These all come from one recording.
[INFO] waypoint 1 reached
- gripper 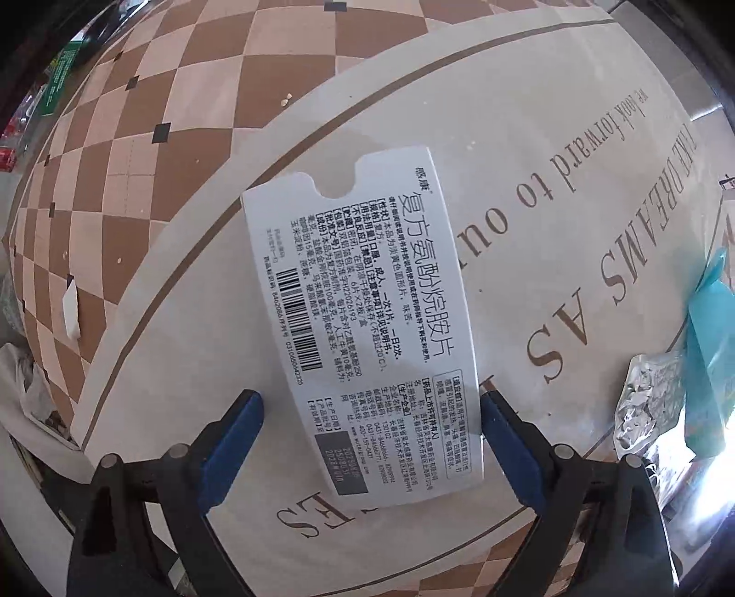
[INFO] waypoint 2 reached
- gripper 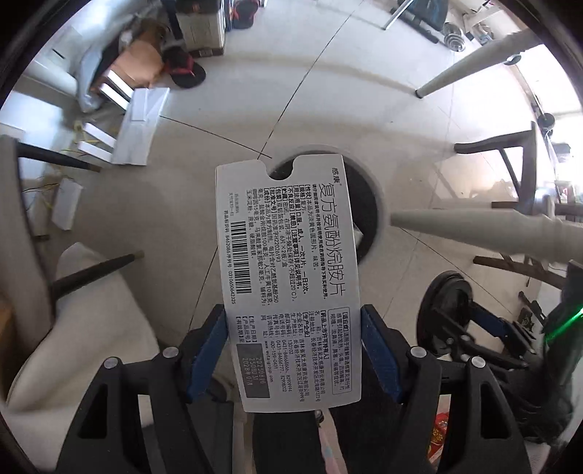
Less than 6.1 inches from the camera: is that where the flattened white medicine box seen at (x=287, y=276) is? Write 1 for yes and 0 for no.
1

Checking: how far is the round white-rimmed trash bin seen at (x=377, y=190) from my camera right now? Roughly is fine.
14 inches

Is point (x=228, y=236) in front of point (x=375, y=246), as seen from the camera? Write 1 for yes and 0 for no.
1

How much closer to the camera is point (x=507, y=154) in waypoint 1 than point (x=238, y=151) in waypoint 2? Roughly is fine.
19 inches

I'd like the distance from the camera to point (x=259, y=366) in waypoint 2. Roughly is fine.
4 inches

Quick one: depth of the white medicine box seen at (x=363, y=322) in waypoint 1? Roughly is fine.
3 inches

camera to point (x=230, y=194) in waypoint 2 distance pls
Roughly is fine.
5 inches

